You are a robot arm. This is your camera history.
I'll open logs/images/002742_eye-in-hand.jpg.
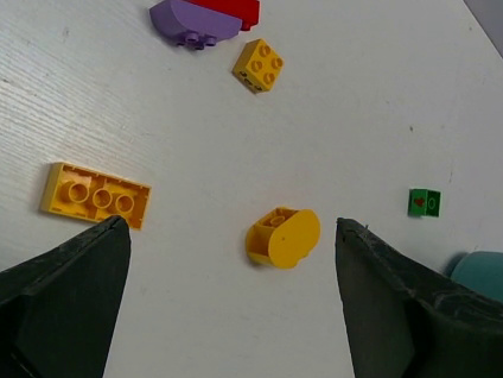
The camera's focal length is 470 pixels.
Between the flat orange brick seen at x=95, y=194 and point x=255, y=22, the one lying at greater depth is point x=255, y=22.
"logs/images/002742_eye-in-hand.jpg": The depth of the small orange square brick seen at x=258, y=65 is 0.38 m.
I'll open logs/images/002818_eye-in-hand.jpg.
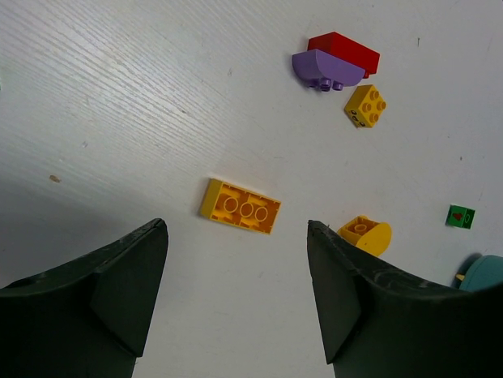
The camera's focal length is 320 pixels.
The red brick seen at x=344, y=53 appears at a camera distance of 0.28 m.
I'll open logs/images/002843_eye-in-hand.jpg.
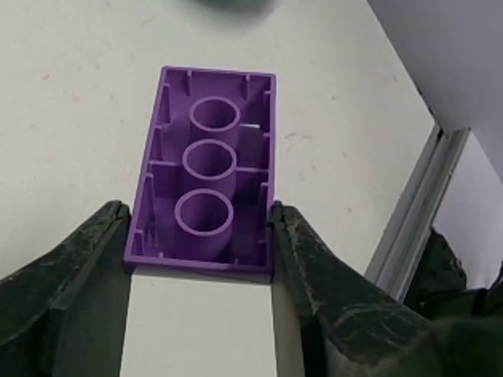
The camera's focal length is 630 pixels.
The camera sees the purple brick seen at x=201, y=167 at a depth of 0.16 m.
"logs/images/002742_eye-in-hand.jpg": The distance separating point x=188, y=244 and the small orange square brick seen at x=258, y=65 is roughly 0.16 m.
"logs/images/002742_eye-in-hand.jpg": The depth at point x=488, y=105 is 0.68 m.
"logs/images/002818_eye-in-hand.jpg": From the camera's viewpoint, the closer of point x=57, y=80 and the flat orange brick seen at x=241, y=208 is point x=57, y=80.
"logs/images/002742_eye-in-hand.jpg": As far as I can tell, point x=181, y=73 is 0.36 m from the camera.
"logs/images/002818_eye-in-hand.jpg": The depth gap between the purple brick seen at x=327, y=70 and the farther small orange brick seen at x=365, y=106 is 0.05 m.
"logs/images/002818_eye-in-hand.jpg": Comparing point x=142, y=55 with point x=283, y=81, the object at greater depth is point x=283, y=81.
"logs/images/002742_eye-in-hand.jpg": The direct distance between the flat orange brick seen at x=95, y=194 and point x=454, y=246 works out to 0.51 m.
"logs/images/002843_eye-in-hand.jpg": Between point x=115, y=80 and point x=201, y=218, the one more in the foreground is point x=201, y=218.
